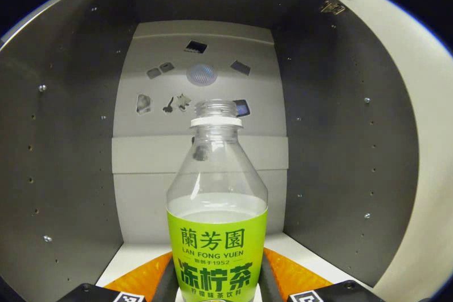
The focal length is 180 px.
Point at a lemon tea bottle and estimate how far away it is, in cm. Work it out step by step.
Position in the image: (216, 192)
Opposite edges: (167, 215), (266, 215)
Size in the image = 266 - 167 = 99 px
True size ≈ 5.5 cm
Distance from the camera = focal length · true size / size in the image = 180 · 5.5 / 99 = 10.0 cm
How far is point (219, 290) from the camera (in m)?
0.088
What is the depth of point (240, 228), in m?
0.088
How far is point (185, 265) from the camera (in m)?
0.094
